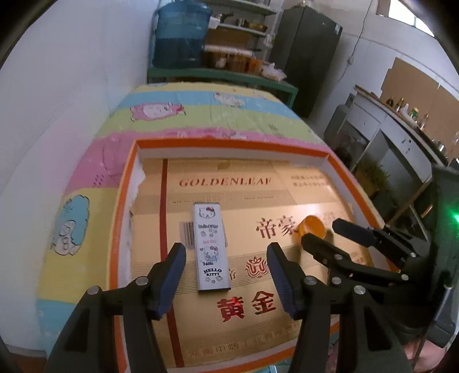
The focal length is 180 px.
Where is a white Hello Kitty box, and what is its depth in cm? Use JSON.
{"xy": [209, 241], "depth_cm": 13.9}
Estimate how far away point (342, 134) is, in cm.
118.7
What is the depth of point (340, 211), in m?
0.21
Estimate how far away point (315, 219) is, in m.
0.18
